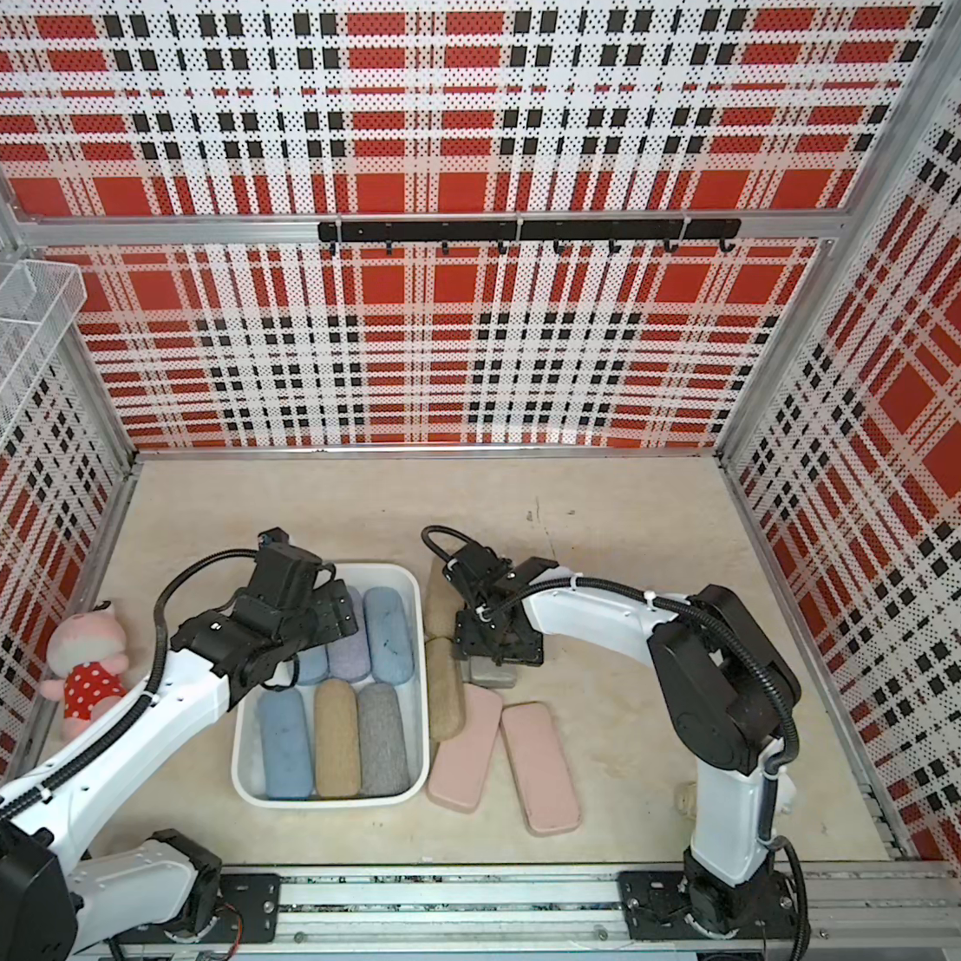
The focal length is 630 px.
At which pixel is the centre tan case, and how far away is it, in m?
(336, 740), 0.844 m
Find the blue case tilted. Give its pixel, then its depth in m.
(310, 663), 0.918 m
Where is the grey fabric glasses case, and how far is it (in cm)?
(383, 771), 81.8 cm
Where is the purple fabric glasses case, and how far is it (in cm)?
(349, 659), 92.2 cm
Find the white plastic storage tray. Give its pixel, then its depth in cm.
(413, 579), 96.5 cm
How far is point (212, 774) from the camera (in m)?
0.859
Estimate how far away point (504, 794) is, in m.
0.834
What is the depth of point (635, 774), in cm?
85.4
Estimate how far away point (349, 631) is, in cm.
75.4
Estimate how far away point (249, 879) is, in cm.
76.9
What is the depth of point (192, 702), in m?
0.517
